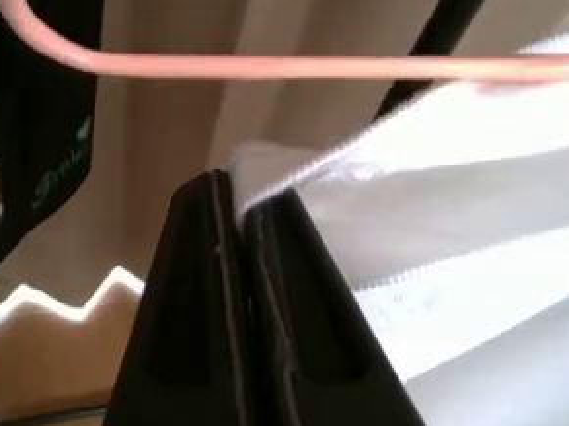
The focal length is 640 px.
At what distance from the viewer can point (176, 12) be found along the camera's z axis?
0.626 meters

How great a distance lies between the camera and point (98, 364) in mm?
1132

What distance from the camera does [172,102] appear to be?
0.752m

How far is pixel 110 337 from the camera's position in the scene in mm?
1172

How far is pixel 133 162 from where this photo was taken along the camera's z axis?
2.749 feet

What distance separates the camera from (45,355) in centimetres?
111.8

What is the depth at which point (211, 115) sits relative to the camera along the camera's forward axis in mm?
778
